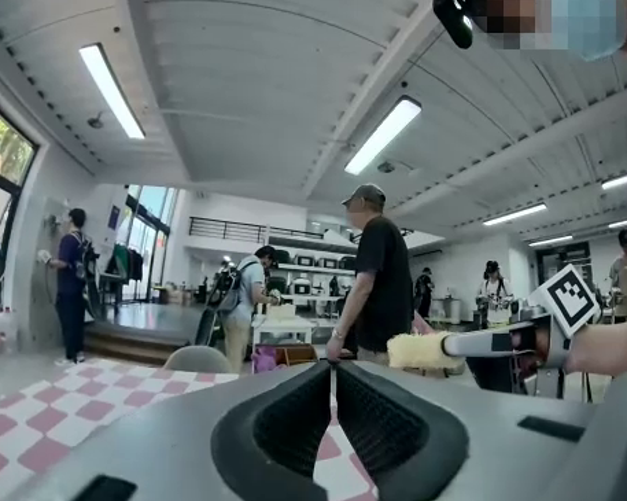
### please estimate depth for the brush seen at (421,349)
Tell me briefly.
Somewhere near 0.20 metres.

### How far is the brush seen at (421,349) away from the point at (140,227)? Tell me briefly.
It's about 6.40 metres.

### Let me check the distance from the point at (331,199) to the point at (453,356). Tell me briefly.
Straight line: 3.82 metres.

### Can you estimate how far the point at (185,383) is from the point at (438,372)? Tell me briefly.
Somewhere around 3.04 metres.

